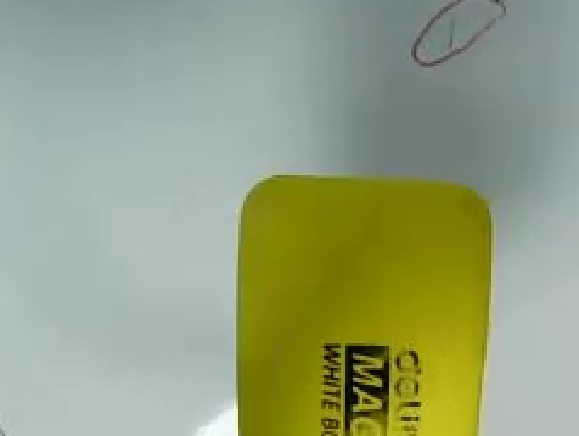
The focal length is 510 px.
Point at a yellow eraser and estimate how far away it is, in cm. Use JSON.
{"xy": [366, 274], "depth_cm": 8.8}
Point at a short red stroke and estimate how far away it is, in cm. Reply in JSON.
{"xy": [468, 18], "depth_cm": 23.3}
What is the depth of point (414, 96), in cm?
23.5
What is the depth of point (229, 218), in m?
0.236
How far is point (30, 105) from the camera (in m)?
0.232
